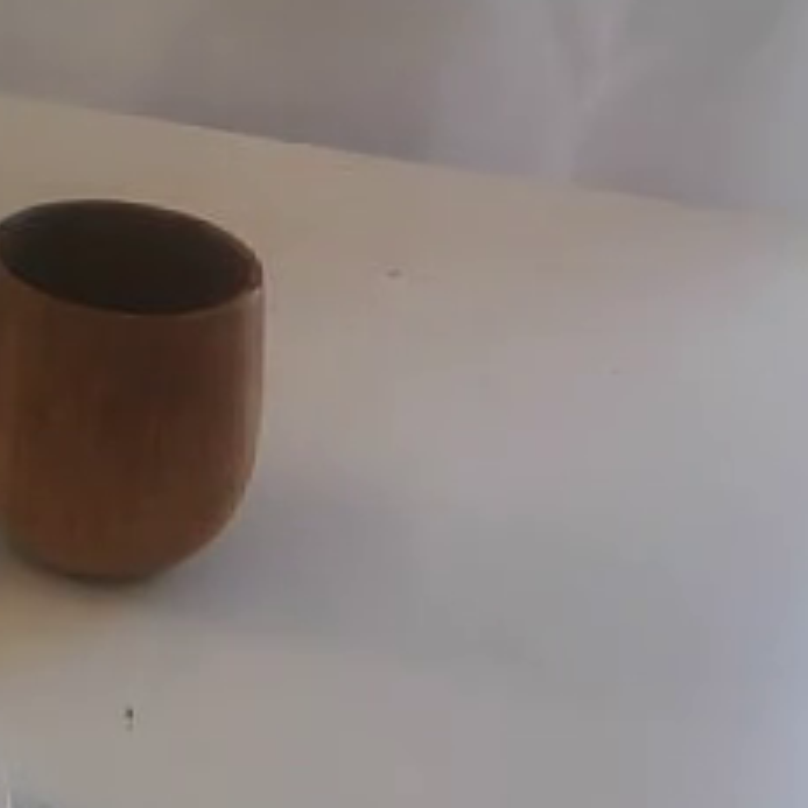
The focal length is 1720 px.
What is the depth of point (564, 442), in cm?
53.6
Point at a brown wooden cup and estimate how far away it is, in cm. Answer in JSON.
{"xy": [113, 351], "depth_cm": 39.0}
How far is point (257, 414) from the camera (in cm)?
43.2
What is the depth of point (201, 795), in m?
0.38
